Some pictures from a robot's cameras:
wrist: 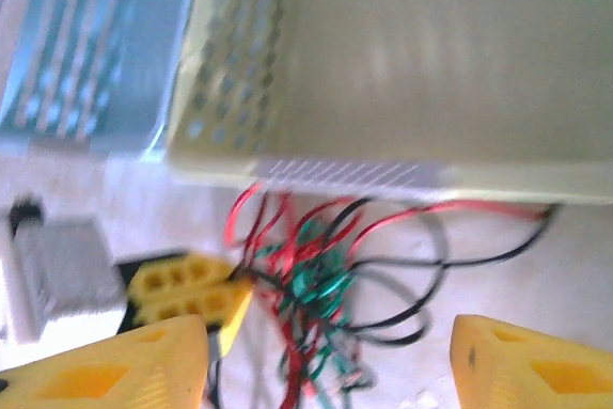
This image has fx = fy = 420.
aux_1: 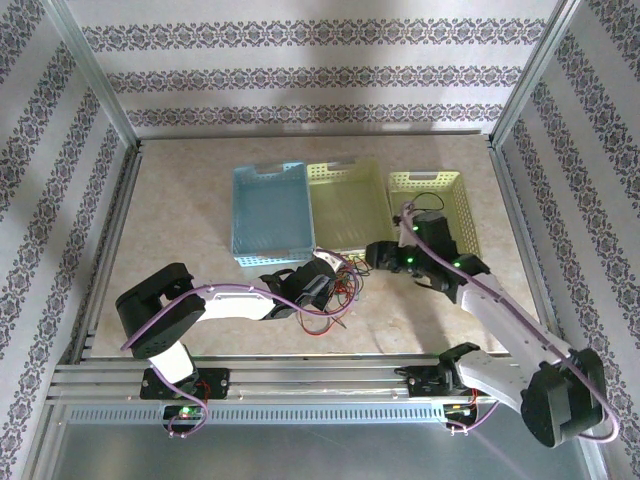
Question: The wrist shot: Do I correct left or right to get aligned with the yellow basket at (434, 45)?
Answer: Right for the yellow basket at (434, 45).

